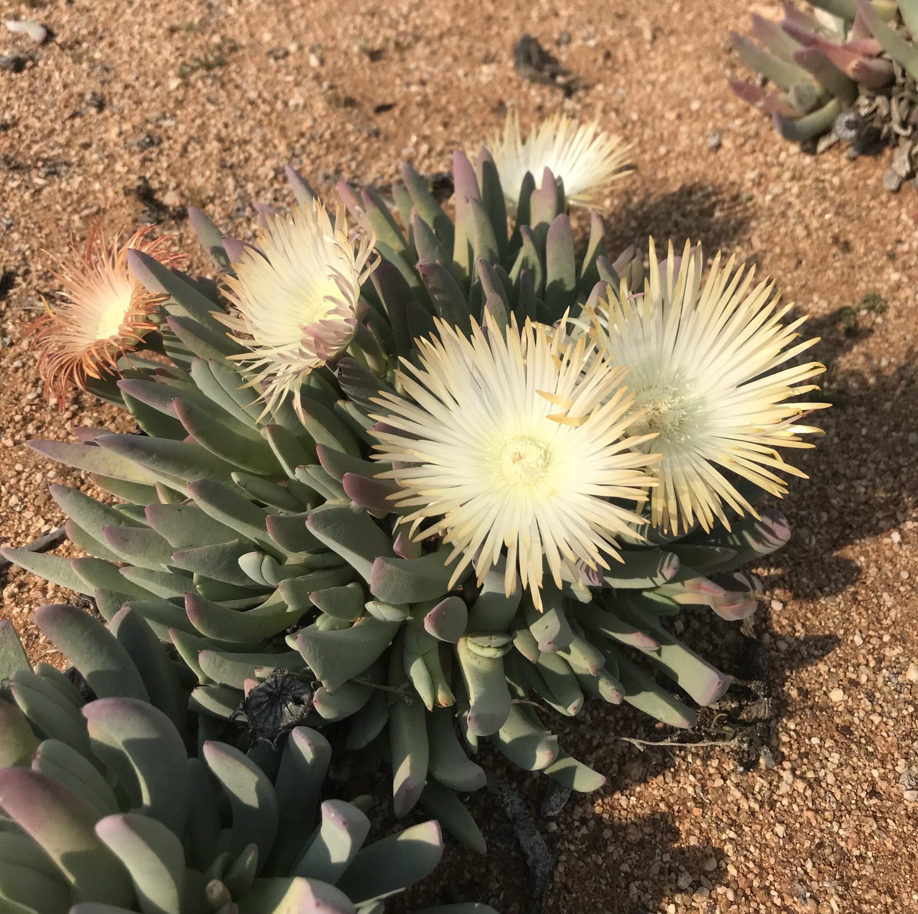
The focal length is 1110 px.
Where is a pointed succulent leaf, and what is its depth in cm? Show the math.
Position in the image: (298, 793)
Opposite edges: (280, 874), (310, 728)
Size in pixels = √((310 - 280)² + (874 - 728)²) = 149 px
True size ≈ 2.9 cm
Distance from the camera = focal length · true size / size in pixels = 1110 · 2.9 / 149 = 21.6 cm
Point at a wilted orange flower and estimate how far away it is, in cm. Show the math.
Position in the image: (97, 311)
Opposite edges: (46, 398), (151, 225)
Size in pixels = √((151 - 46)² + (398 - 225)²) = 202 px
True size ≈ 5.0 cm
Distance from the camera = focal length · true size / size in pixels = 1110 · 5.0 / 202 = 27.5 cm
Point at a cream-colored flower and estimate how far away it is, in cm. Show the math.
Position in the image: (516, 450)
Opposite edges: (403, 362), (615, 544)
Size in pixels = √((615 - 403)² + (544 - 362)²) = 279 px
True size ≈ 5.1 cm
Distance from the camera = focal length · true size / size in pixels = 1110 · 5.1 / 279 = 20.3 cm
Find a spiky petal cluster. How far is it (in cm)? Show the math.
Position in the image: (710, 384)
Opposite edges: (687, 243), (729, 524)
Size in pixels = √((729 - 687)² + (524 - 243)²) = 284 px
True size ≈ 5.4 cm
Distance from the camera = focal length · true size / size in pixels = 1110 · 5.4 / 284 = 21.1 cm
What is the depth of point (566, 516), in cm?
19.7
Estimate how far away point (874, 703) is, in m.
0.258
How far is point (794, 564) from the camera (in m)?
0.284
